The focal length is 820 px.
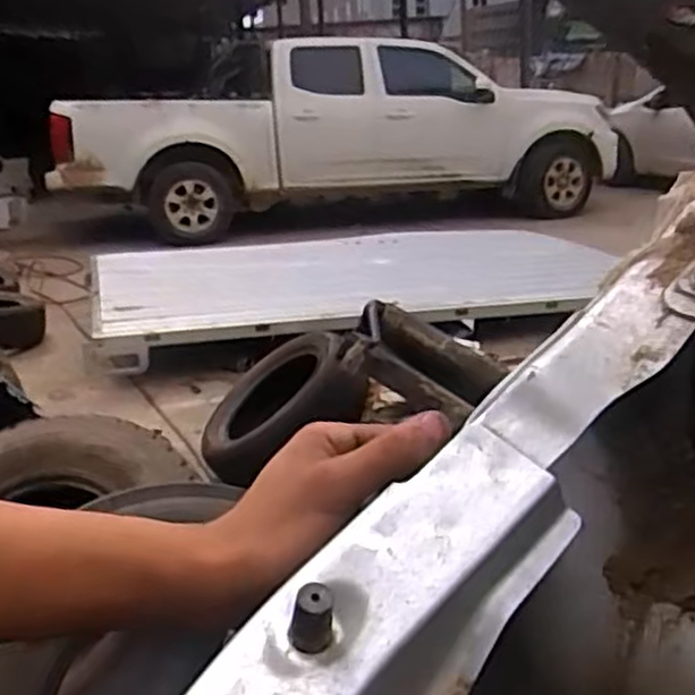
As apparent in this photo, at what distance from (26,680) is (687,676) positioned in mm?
1161

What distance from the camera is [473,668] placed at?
278 mm

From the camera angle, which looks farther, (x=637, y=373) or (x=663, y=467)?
(x=663, y=467)

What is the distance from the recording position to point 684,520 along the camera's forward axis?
335mm

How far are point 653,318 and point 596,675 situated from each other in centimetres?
14.2

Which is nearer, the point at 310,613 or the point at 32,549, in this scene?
the point at 310,613

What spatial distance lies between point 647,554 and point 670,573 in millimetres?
10

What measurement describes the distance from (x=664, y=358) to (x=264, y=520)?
0.17 metres

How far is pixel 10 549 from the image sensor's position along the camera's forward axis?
0.34m

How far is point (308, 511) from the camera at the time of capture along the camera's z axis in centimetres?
34.5

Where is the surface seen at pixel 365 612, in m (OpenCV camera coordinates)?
(0.006, 0.090, 0.281)

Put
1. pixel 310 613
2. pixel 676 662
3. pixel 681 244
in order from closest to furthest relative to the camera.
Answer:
1. pixel 310 613
2. pixel 676 662
3. pixel 681 244

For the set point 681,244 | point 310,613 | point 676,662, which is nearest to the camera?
point 310,613

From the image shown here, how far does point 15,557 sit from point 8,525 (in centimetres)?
1.4

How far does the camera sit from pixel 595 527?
33.0 cm

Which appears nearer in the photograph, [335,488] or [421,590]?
[421,590]

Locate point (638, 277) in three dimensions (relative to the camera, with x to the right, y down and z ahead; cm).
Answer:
(11.9, -2.9, 33.8)

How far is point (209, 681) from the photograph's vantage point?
274 millimetres

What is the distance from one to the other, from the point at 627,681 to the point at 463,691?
78mm

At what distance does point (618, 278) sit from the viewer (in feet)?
1.12

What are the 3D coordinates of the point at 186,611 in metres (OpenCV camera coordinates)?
(-0.067, 0.110, 0.344)

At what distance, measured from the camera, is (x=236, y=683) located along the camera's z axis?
273 millimetres

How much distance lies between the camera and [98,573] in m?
0.34
